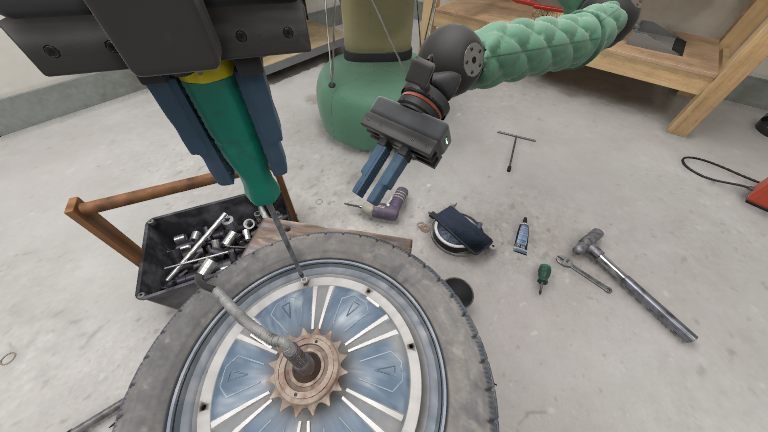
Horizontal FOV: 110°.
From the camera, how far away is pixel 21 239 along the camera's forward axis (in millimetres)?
799

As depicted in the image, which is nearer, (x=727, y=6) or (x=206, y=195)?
(x=206, y=195)

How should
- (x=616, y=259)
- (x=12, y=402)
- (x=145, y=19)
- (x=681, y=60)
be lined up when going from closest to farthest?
1. (x=145, y=19)
2. (x=12, y=402)
3. (x=616, y=259)
4. (x=681, y=60)

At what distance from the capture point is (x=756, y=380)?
600 mm

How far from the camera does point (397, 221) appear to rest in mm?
868

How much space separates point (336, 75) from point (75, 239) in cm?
97.9

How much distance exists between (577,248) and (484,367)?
671 mm

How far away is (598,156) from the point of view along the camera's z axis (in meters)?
1.10

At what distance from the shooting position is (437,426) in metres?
0.26

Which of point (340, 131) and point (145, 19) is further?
point (340, 131)

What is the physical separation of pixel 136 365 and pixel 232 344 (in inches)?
20.14

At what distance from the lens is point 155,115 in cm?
123.4

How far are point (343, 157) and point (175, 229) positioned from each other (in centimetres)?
58.9

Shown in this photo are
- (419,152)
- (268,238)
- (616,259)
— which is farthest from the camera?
(616,259)

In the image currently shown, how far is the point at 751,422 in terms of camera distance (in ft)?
1.81

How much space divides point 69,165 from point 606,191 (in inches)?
77.57

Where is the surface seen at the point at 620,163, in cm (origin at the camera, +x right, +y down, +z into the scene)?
(93.8, -20.8, 107.6)

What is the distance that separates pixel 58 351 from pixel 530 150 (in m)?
1.54

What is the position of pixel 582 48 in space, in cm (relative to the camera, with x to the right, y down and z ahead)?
(34.3, -29.0, 46.9)

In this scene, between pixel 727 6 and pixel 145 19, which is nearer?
pixel 145 19

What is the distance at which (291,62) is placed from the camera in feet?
4.78

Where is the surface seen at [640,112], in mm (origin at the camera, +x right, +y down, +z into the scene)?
(1259, -508, 1331)

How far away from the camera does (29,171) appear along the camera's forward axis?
0.98m
